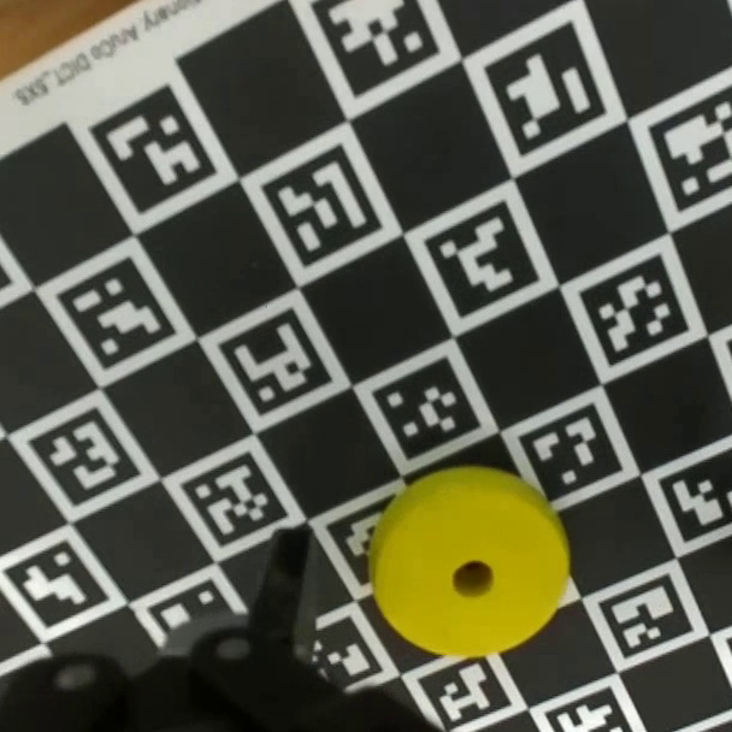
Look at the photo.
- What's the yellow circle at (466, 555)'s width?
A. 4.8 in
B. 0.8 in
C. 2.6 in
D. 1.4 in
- D
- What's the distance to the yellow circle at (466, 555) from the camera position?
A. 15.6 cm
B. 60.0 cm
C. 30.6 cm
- A
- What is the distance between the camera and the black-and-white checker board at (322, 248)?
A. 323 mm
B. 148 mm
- B
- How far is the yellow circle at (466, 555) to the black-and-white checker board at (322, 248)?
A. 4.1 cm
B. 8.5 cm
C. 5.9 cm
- C
